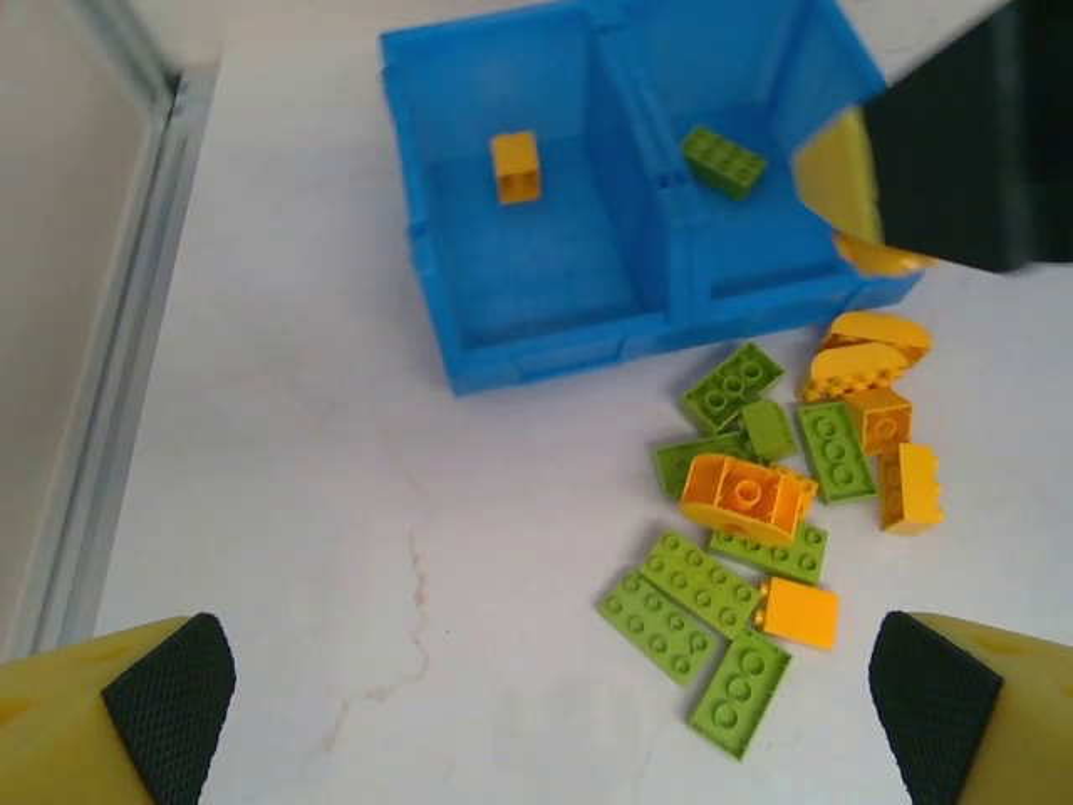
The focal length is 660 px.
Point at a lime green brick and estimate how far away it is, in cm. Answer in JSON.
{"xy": [746, 373], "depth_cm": 43.7}
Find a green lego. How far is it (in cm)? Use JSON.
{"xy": [639, 611], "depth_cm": 38.1}
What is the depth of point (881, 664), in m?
0.091
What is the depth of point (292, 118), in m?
0.568
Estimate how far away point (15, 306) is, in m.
0.460
